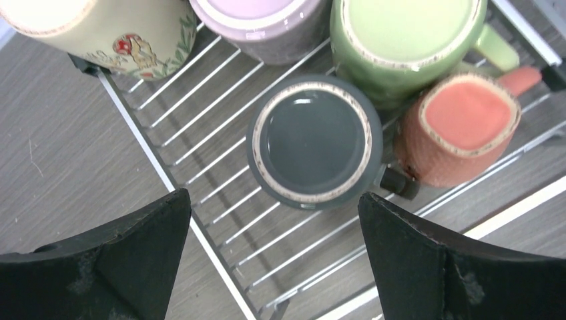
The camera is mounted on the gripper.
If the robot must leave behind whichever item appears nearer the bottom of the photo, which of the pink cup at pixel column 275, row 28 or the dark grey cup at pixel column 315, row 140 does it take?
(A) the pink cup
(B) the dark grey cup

A

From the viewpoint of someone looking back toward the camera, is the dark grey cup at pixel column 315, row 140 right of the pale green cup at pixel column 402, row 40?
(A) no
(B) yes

B

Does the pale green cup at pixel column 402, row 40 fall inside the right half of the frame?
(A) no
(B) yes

B

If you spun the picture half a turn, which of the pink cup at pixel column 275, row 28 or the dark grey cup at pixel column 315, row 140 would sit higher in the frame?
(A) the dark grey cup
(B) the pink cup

A

